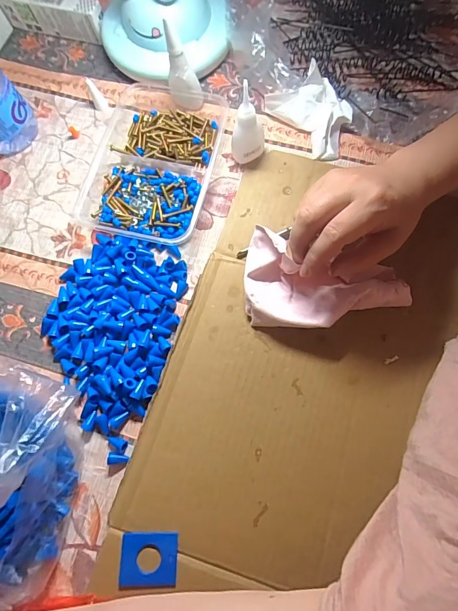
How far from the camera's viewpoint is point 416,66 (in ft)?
1.295

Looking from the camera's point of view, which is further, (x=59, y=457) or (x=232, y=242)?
(x=232, y=242)

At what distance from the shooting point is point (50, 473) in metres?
0.297

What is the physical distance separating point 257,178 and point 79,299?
8.14 inches

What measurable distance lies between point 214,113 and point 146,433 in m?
0.327

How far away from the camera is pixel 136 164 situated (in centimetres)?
38.7

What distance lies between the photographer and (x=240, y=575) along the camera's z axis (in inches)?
11.40

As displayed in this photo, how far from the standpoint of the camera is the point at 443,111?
372 millimetres

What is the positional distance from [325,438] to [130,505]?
0.160m

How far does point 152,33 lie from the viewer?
38.2 cm

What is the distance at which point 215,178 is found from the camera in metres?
0.382

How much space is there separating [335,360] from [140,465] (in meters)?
0.179

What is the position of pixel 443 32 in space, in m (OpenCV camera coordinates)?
(0.255, -0.324, 0.417)

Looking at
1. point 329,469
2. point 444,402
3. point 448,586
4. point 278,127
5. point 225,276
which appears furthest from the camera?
point 278,127

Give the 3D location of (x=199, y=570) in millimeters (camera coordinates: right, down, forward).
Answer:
(-21, 192, 292)

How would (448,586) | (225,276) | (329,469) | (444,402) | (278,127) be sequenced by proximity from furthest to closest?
(278,127) → (225,276) → (329,469) → (444,402) → (448,586)

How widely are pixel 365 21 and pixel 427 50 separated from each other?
0.078m

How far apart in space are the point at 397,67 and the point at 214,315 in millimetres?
341

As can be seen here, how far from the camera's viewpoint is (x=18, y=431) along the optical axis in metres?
0.256

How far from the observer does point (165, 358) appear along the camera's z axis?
33.4 centimetres

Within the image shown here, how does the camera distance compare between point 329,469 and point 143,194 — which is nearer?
point 329,469

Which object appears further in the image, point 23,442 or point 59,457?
point 59,457

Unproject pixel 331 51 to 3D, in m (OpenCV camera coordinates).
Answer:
(0.117, -0.288, 0.407)
